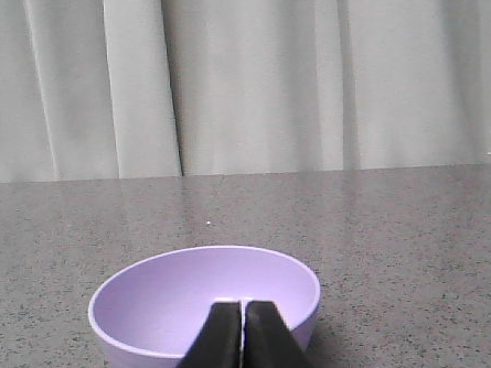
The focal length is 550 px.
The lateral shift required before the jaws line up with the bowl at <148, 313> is 2.3 inches left.
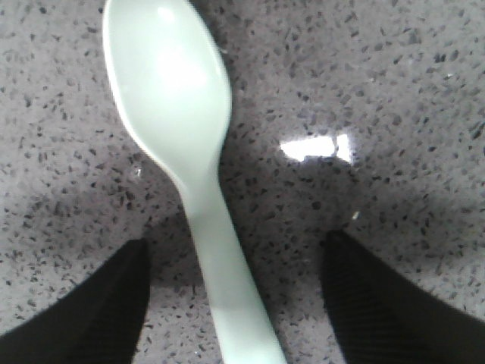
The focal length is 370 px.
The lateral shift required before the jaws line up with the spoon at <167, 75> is 0.7 inches left.
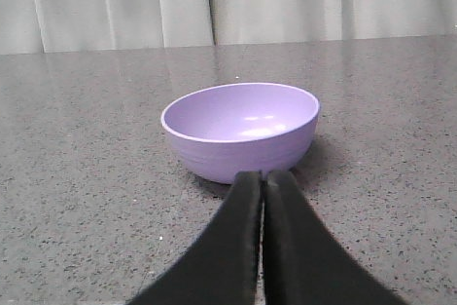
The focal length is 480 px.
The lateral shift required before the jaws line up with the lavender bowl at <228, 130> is 1.2 inches left.
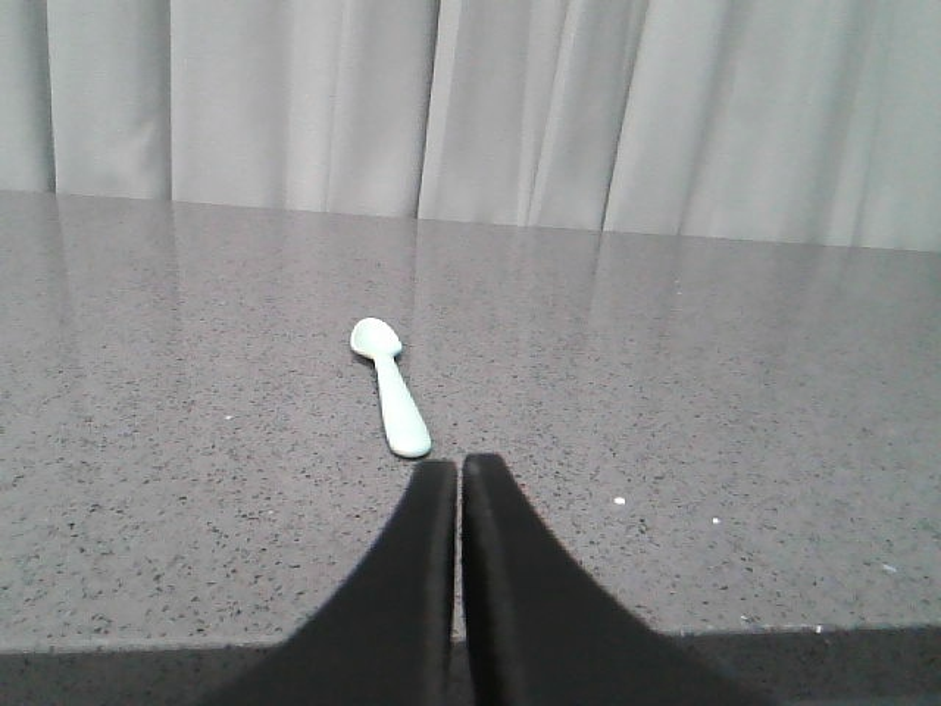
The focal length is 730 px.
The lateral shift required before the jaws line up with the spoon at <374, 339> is 1.8 inches left.
